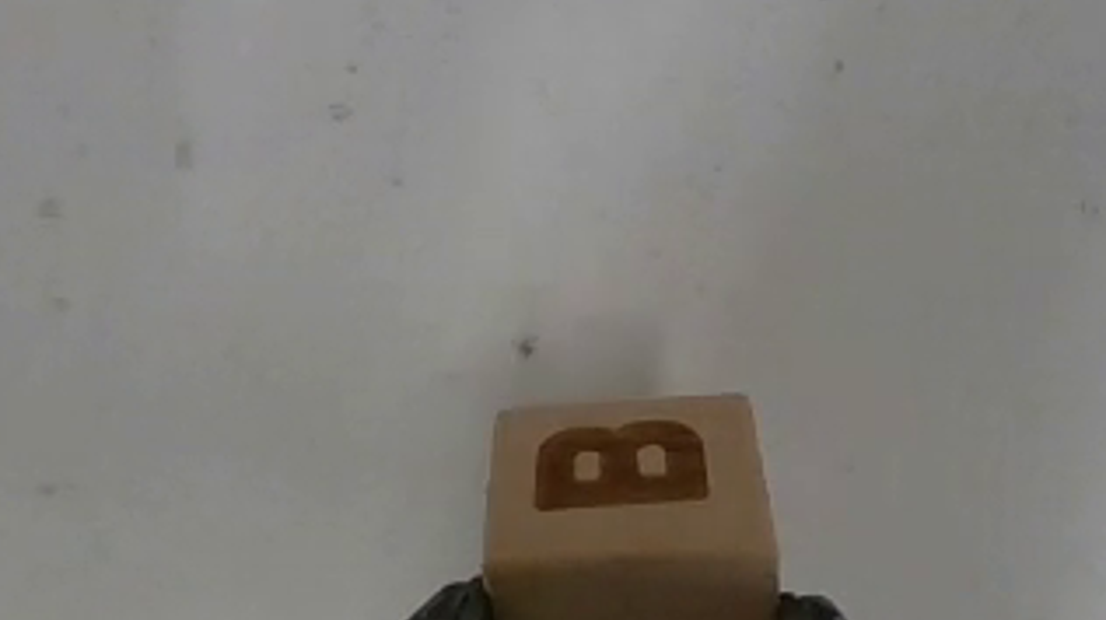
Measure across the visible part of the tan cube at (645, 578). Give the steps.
Actual size ≈ 2.8 cm
Edges: (491, 589), (774, 570)
Apparent size = √((774 − 491)² + (589 − 570)²) = 284 px
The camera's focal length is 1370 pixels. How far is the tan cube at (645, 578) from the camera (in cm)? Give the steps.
Distance from the camera = focal length × actual size ÷ apparent size = 1370 × 2.8 ÷ 284 = 13.5 cm
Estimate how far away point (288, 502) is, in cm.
19.6
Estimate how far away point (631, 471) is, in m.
0.147
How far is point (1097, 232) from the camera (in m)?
0.172
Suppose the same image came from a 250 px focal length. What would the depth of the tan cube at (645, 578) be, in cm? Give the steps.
Distance from the camera = focal length × actual size ÷ apparent size = 250 × 2.8 ÷ 284 = 2.5 cm
